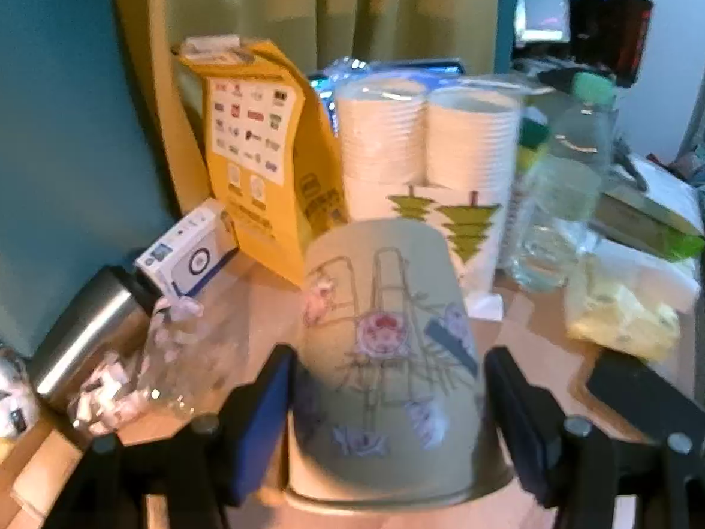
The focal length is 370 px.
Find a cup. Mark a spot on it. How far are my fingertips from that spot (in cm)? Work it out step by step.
Where the fingertips would meet: pixel (387, 360), depth ≈ 13.1 cm
Cup: pixel (389, 422), depth ≈ 8.6 cm
Ahead = object depth - fingertip depth = 8.6 - 13.1 = -4.5 cm
Right of the fingertips ≈ 0.1 cm
Down from the fingertips ≈ 0.5 cm
Distance = √(ahead² + right² + down²) = √((-4.5)² + 0.1² + 0.5²) = 4.5 cm
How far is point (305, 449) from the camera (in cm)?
9.1
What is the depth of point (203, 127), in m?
0.321
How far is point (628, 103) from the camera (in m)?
1.740
